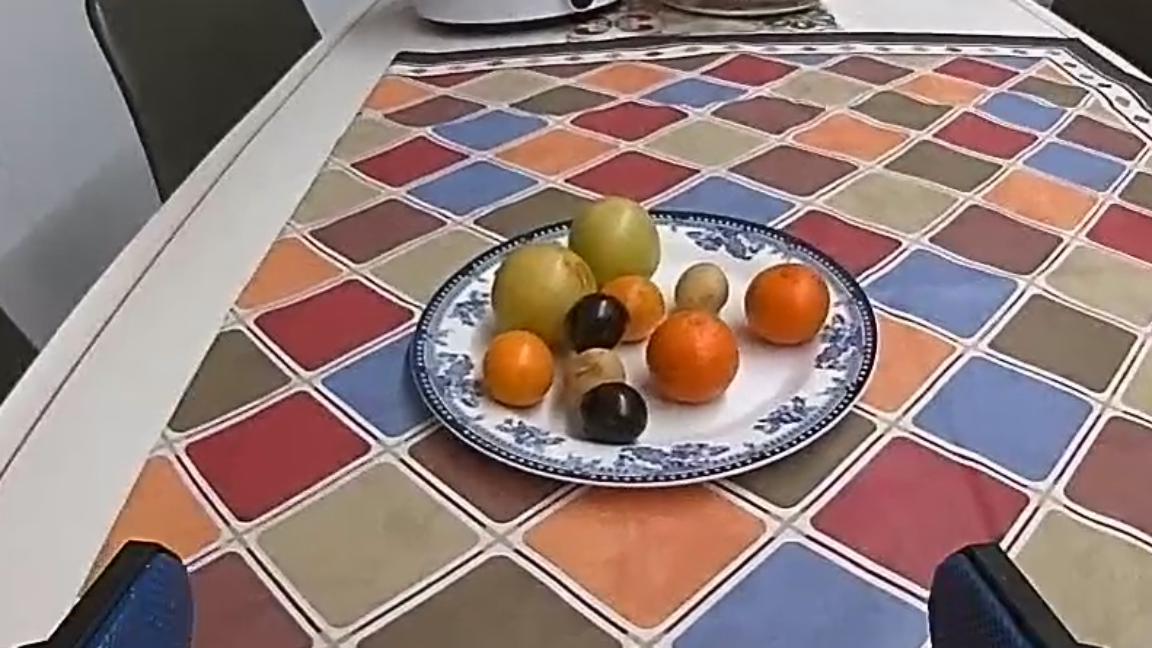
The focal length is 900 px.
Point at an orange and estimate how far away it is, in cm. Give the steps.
Position in the image: (696, 354)
Edges: (647, 348), (737, 366)
Size in pixels = sqrt((737 - 647)^2 + (366 - 348)^2) = 92 px
True size: about 3.9 cm
Depth = focal length * true size / size in pixels = 900 * 3.9 / 92 = 38.2 cm
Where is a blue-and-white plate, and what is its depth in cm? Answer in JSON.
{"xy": [785, 395], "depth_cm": 37.4}
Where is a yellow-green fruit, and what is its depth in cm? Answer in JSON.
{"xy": [615, 236], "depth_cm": 44.6}
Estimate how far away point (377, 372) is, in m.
0.425
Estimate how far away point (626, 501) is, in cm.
34.0
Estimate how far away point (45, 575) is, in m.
0.317
